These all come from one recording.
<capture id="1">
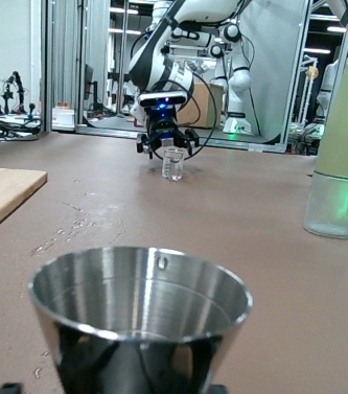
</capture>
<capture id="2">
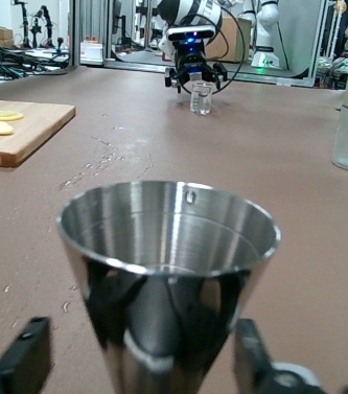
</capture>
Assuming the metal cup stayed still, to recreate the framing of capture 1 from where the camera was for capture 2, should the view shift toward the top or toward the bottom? toward the top
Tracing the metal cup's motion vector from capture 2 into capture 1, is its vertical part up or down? down
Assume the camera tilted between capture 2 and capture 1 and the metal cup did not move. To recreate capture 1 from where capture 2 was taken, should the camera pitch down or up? up
